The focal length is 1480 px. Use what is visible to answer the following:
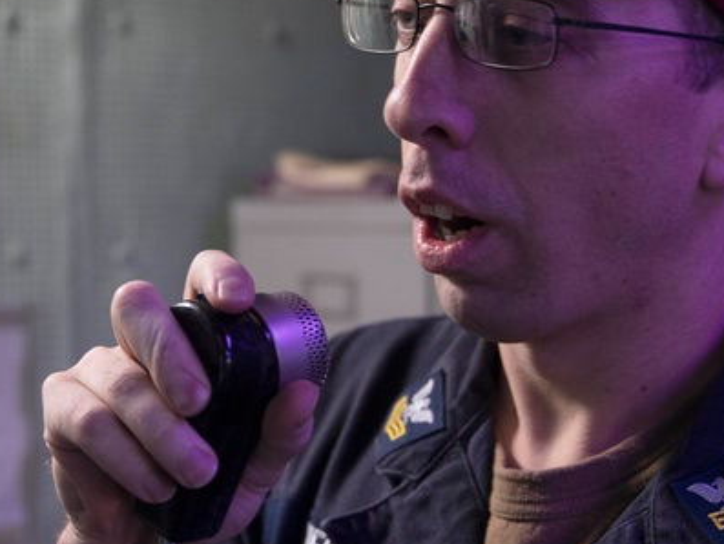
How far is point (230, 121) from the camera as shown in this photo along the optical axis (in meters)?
3.64

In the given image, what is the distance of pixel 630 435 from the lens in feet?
4.80

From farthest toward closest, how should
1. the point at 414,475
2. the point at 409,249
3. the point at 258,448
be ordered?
1. the point at 409,249
2. the point at 414,475
3. the point at 258,448

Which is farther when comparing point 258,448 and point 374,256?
point 374,256

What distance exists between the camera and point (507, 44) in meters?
1.39

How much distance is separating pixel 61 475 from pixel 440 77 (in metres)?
0.51

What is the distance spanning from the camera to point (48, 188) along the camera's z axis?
334cm

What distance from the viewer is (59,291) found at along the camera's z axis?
334 cm

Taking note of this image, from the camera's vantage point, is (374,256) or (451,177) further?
(374,256)

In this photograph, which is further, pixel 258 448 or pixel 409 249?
pixel 409 249

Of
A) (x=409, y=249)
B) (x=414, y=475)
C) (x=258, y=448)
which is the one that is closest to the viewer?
(x=258, y=448)

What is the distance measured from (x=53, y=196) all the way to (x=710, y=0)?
2.19 meters

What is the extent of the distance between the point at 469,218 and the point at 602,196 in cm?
13

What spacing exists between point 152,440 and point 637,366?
52 centimetres

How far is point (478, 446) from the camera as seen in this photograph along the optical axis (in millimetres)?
1533

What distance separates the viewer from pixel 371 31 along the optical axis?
1565mm

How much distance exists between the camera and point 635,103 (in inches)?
55.5

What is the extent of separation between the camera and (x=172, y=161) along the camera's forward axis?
3.54 meters

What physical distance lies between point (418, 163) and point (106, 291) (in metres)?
2.11

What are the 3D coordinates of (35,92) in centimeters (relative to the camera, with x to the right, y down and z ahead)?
(-74, -41, 333)

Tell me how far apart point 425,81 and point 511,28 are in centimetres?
9

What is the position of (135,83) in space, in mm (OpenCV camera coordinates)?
(-533, -444, 3469)

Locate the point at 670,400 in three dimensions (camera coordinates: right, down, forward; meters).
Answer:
(0.30, 0.13, 1.47)
